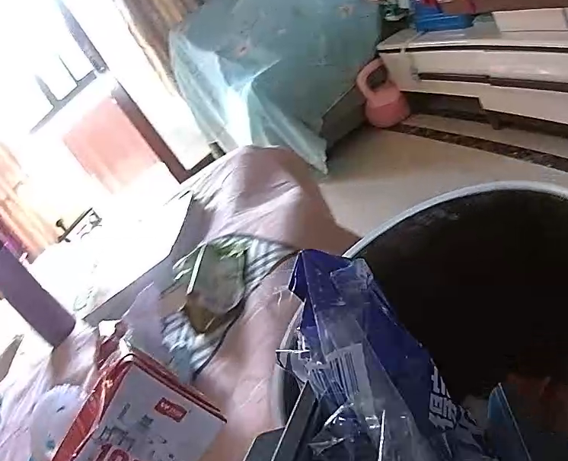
Input: Which object has the greater depth, the spot at (198, 446) or the spot at (41, 33)?
Output: spot at (41, 33)
Input: Measured from the camera, is the spot at (195, 259) farther than the spot at (189, 319)? (Y/N)
Output: Y.
Input: How far would I have to move to get from the spot at (343, 46) to the spot at (198, 446) in a straight line, in mm? Number only.
Output: 1657
Input: Compare the depth of the spot at (343, 46) and the spot at (110, 432); which is closer to the camera?
Output: spot at (110, 432)
Input: Does the gap between the lens and the spot at (403, 176) exceed 600 millimeters? (Y/N)
Output: Y.
Input: From the spot at (189, 319), how far is the spot at (403, 176), in mm? Number only.
Output: 1159
